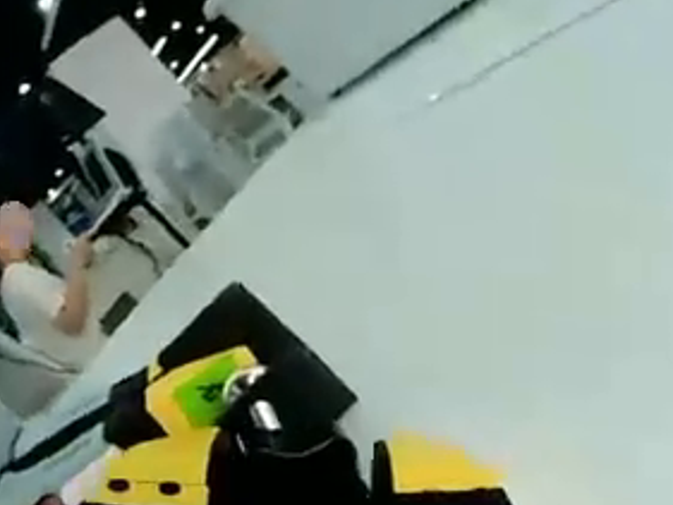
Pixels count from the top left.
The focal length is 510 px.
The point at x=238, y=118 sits 135 inches from the camera.
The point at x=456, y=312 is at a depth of 7 inches.
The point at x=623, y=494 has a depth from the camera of 3 inches.
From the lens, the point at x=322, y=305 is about 10 inches away.
